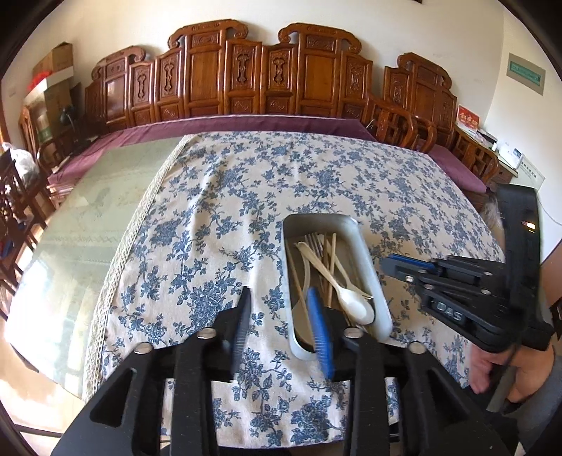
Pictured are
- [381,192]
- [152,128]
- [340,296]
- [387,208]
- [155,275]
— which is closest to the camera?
[340,296]

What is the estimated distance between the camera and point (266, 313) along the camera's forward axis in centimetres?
27.7

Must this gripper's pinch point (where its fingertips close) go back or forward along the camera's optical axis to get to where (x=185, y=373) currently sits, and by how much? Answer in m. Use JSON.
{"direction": "back", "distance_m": 0.070}

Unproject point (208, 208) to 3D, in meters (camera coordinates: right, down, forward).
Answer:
(-0.143, -0.059, 0.406)

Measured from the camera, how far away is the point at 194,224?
0.367 metres

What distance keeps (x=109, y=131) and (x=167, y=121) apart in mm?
562

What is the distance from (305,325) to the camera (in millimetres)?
240

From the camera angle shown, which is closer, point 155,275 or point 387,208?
point 155,275

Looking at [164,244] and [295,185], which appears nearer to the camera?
[164,244]

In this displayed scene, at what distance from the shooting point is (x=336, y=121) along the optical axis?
1.124 m

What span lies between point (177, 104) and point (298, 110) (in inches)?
30.53

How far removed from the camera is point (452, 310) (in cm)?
10.5

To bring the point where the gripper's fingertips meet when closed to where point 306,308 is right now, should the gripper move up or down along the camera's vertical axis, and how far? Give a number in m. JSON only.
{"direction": "down", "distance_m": 0.052}

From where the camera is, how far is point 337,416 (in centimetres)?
18.7

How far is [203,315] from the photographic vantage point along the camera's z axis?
269mm

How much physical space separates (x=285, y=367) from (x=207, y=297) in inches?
5.68

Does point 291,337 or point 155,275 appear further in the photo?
point 155,275

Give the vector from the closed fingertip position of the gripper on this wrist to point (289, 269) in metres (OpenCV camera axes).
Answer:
(0.013, 0.010, 0.183)

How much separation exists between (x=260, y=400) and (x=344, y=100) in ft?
4.813

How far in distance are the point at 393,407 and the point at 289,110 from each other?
1.405 m

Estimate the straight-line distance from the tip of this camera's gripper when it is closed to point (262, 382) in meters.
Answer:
0.165

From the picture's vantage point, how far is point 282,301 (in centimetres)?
29.2

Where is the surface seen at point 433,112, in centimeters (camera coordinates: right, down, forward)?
(114.4, -94.6, 109.6)

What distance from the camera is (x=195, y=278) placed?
1.002 ft

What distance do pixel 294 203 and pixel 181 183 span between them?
0.271 m

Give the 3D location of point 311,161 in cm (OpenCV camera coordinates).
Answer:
(8.2, -20.9, 55.2)

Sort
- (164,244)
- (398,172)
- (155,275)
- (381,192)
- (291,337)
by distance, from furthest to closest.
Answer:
(398,172) > (381,192) > (164,244) > (155,275) > (291,337)
